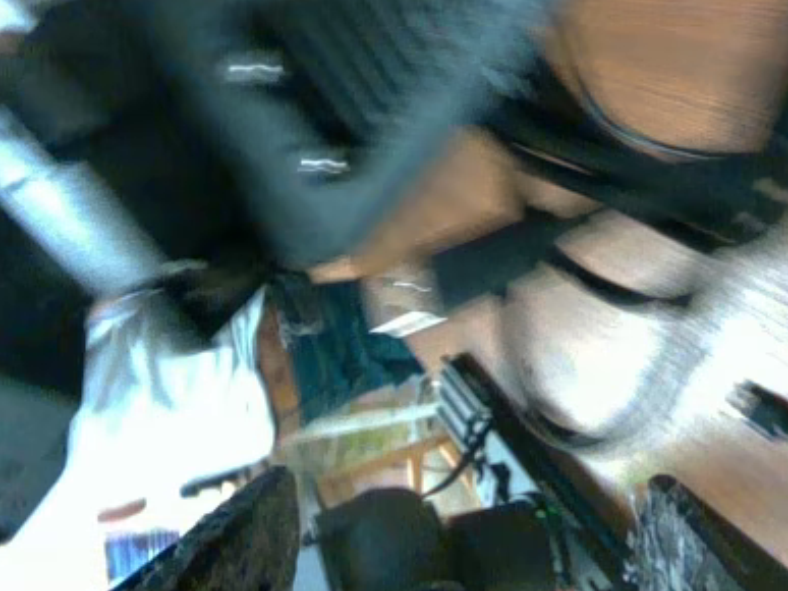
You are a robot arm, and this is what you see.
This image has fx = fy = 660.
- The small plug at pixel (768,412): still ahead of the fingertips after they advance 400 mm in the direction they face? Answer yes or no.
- No.
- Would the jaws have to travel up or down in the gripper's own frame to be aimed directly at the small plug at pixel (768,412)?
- You'd move down.
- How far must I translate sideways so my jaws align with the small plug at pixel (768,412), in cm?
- About 13.0 cm right.
